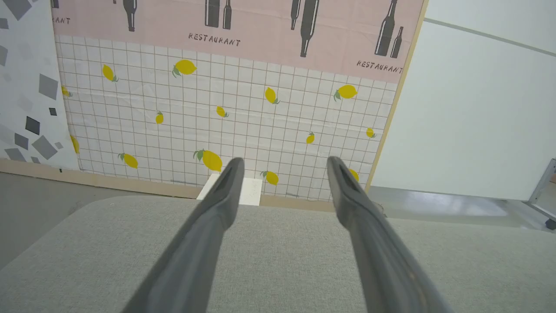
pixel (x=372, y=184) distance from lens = 115 cm
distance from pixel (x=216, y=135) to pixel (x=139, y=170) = 39 cm
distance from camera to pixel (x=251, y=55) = 76 cm
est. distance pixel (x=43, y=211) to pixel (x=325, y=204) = 117 cm
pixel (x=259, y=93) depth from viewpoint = 81 cm
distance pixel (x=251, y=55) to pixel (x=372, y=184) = 90 cm
